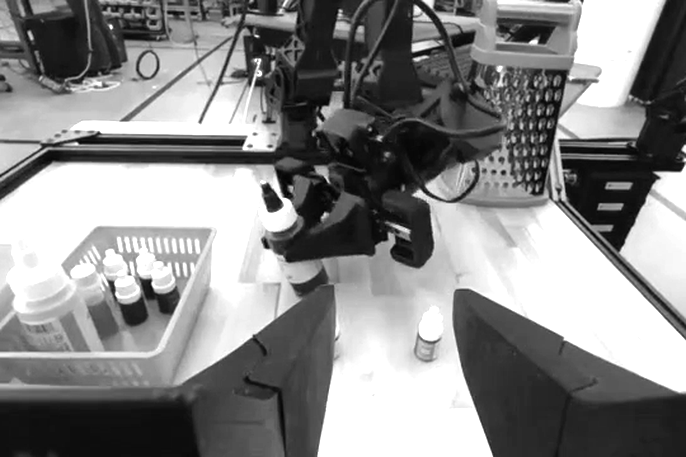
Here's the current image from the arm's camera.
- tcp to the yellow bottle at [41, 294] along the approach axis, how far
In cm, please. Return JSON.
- {"answer_cm": 12.4}
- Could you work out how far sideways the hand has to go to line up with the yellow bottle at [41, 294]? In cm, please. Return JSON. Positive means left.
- {"left_cm": 20.5}
